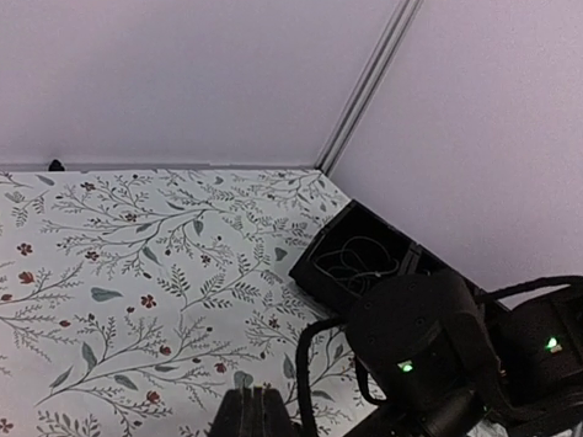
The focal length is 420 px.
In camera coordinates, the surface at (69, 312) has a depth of 0.347 meters.
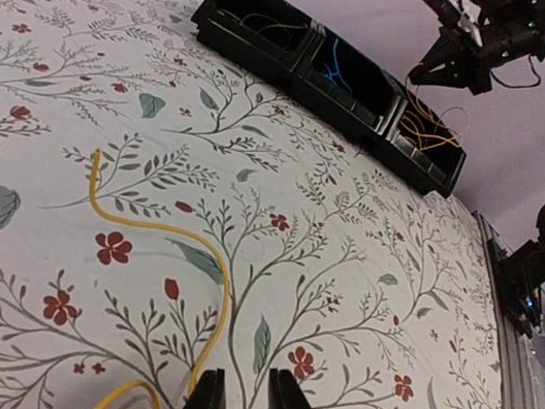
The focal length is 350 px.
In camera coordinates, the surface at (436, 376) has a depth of 0.195 meters.
